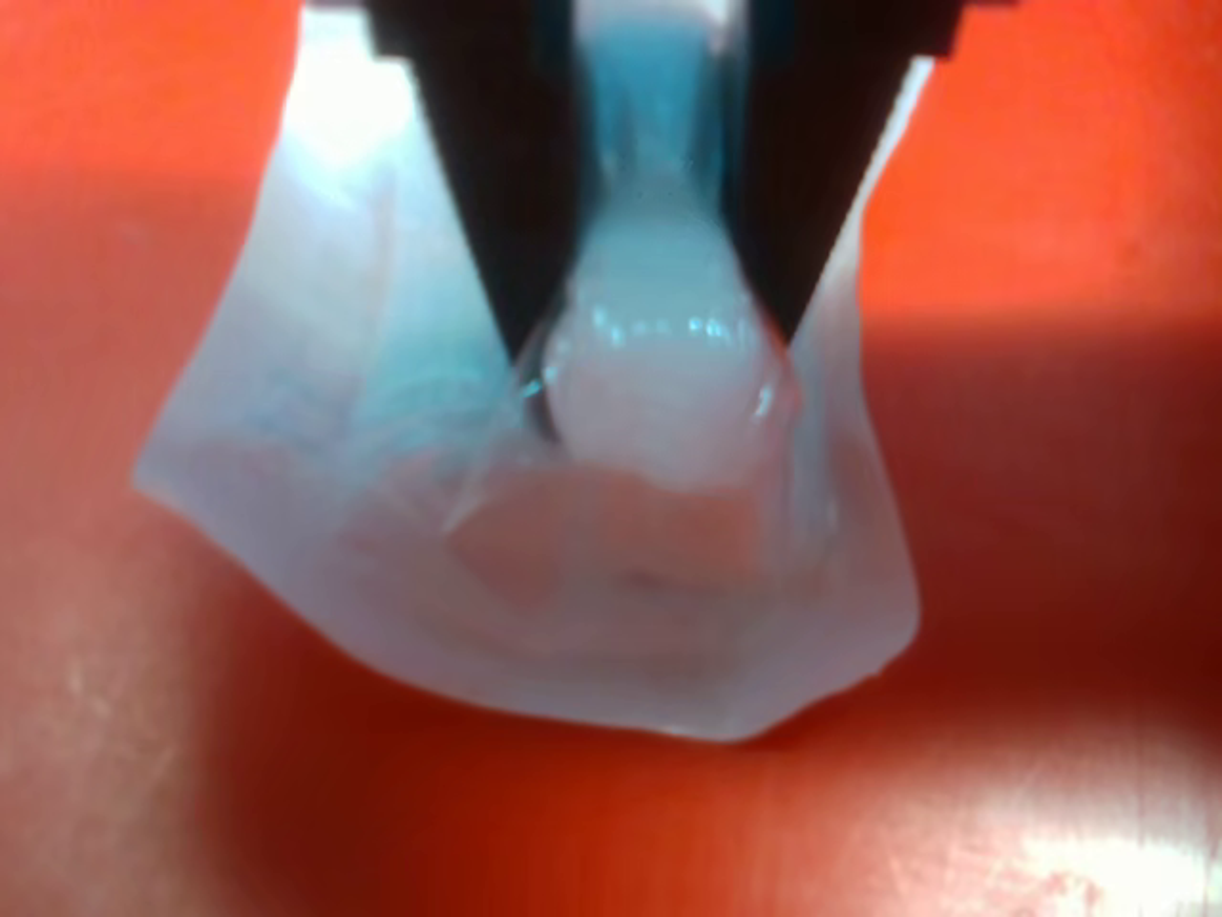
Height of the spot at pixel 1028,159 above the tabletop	0.0 cm
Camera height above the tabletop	10.0 cm
